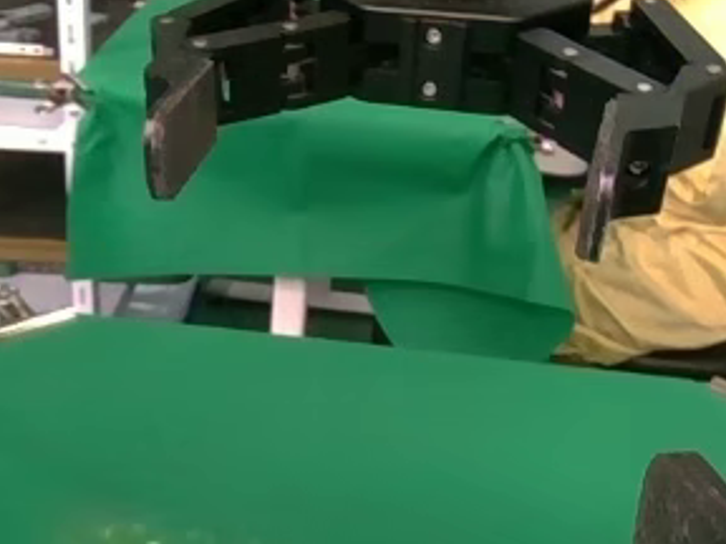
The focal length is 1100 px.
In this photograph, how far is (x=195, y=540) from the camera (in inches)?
23.91

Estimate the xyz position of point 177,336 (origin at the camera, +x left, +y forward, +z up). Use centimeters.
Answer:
(13.9, 80.8, -4.8)

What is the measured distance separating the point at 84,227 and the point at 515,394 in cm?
85.8

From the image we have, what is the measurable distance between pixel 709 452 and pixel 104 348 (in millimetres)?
423

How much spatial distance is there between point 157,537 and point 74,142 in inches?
42.58

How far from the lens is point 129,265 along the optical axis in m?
1.504

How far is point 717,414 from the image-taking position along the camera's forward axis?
0.810 meters

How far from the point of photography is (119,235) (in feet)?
4.892

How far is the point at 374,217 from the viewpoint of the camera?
4.881ft

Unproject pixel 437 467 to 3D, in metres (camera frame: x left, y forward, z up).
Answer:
(-0.046, 0.703, -0.125)

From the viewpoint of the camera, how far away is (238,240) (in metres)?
1.497

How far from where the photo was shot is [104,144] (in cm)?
144.3

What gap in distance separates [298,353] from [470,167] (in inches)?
27.67

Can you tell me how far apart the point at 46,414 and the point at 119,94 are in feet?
2.624

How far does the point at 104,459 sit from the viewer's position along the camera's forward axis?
662 millimetres

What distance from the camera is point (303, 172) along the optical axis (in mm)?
1459

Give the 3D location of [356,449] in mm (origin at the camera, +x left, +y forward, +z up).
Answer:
(6, 710, -116)

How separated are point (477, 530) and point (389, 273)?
2.881 feet
